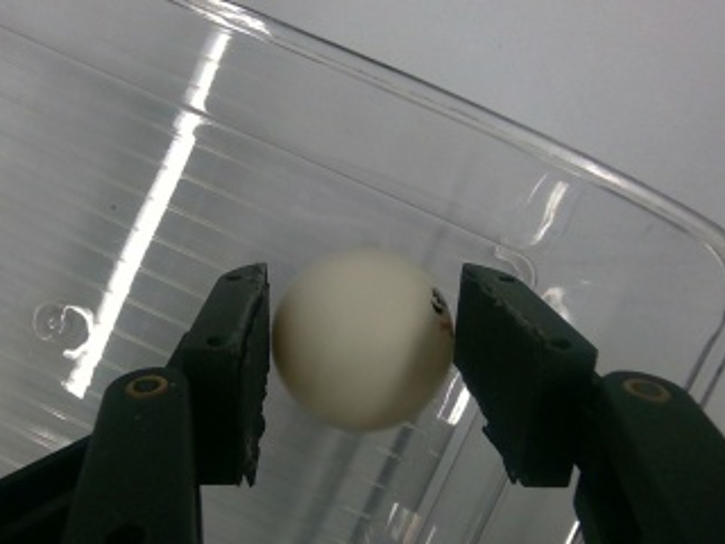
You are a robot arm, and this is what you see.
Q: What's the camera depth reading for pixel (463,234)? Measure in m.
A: 0.157
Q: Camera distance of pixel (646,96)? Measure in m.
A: 0.158
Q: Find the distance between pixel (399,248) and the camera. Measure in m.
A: 0.155
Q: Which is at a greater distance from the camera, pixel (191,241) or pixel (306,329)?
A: pixel (191,241)
